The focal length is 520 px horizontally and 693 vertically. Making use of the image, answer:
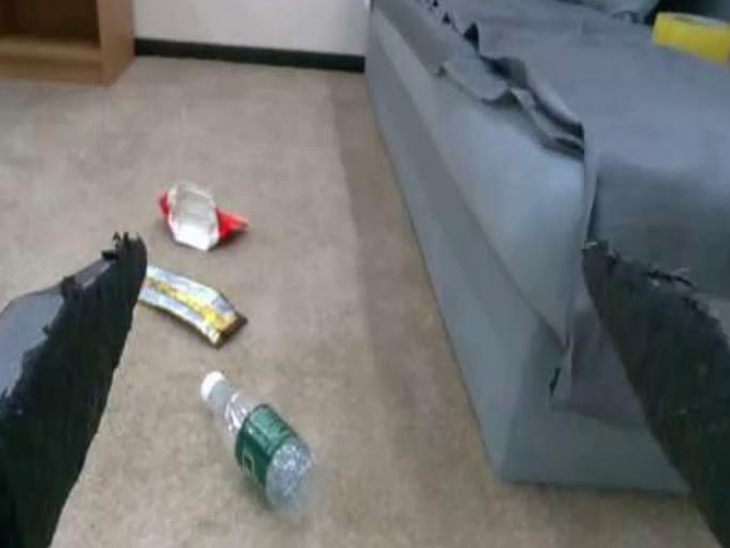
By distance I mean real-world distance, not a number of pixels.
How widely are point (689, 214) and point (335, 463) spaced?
0.40 m

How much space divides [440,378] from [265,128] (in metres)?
0.84

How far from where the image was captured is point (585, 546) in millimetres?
590

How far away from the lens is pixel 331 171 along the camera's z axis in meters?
1.22

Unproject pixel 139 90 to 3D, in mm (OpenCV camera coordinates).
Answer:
(-678, -414, 1485)

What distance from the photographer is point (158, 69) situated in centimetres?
166.2

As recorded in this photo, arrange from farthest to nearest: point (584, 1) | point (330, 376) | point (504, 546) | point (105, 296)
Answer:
point (584, 1)
point (330, 376)
point (504, 546)
point (105, 296)

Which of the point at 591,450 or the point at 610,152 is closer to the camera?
the point at 610,152

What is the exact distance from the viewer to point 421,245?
979 mm

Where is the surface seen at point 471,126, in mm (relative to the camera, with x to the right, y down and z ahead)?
(127, -135, 636)

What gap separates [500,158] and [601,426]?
0.25 meters

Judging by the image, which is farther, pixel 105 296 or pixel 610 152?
pixel 610 152

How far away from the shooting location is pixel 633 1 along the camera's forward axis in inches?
43.04

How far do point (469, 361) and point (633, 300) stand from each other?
620mm

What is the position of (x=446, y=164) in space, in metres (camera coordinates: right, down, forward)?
(0.113, -0.117, 0.745)

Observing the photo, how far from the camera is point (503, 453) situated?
0.62m

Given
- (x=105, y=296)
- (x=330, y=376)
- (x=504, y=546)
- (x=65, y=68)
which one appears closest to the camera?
(x=105, y=296)

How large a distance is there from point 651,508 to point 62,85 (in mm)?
1589

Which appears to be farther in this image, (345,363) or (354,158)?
(354,158)

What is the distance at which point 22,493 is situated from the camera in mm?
70

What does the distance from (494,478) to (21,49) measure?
5.108ft

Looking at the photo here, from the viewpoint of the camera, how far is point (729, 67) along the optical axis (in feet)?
2.76

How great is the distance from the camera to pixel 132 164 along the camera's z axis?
1.11 meters
